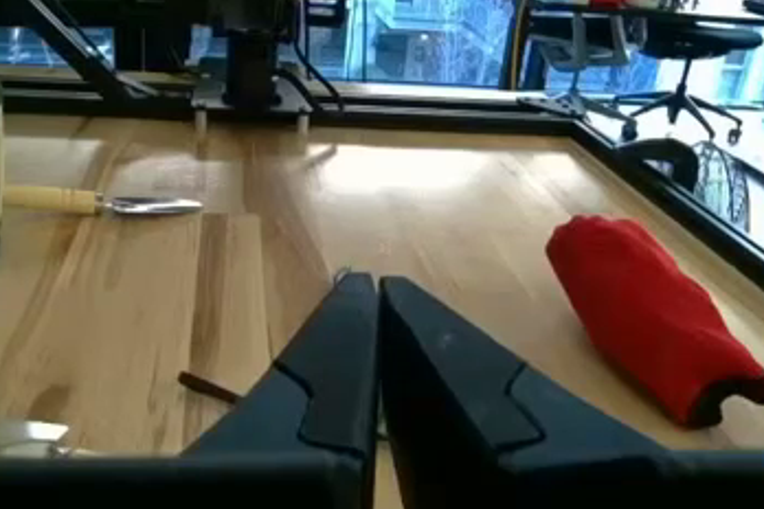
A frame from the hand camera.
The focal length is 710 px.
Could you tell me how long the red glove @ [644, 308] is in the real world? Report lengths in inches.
5.1 inches
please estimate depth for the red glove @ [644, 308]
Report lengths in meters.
0.391 meters
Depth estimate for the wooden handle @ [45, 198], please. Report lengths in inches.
21.0 inches
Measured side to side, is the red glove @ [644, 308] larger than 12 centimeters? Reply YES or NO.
NO
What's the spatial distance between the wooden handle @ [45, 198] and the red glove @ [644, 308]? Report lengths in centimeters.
41.6 centimeters
